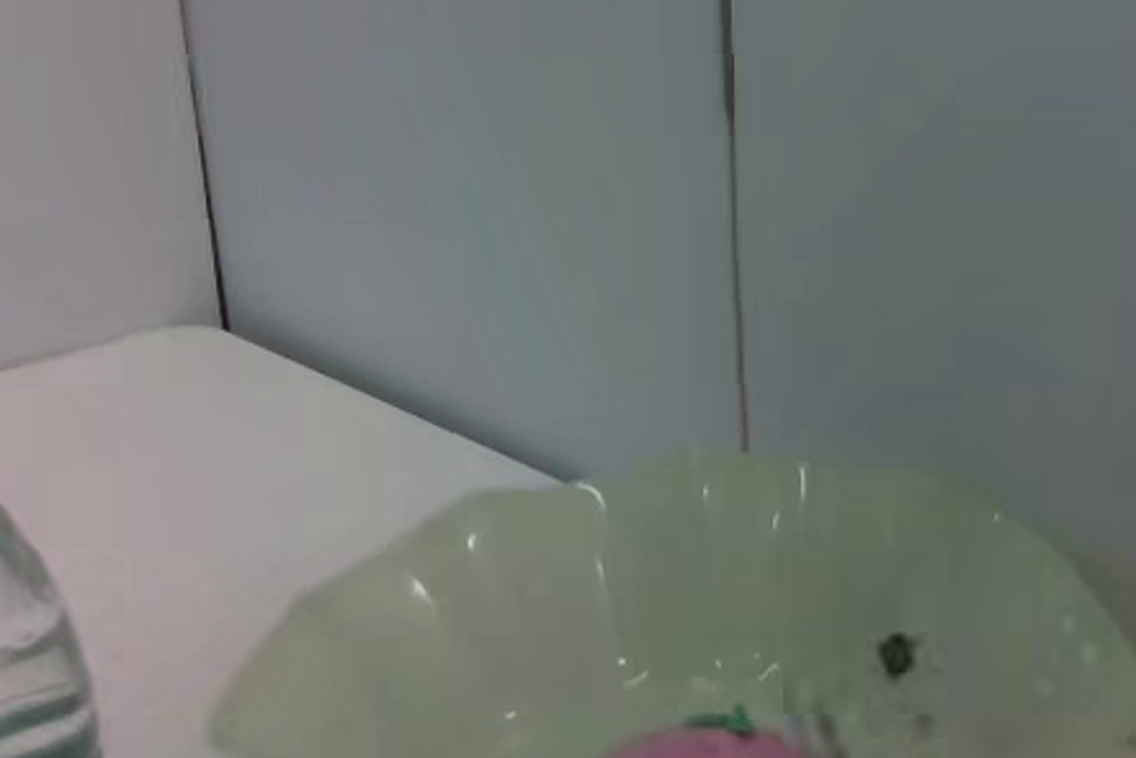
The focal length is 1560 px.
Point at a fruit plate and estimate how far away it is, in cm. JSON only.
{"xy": [861, 614], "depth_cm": 44.5}
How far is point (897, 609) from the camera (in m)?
0.437
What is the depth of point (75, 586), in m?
0.538
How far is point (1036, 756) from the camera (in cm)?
37.5
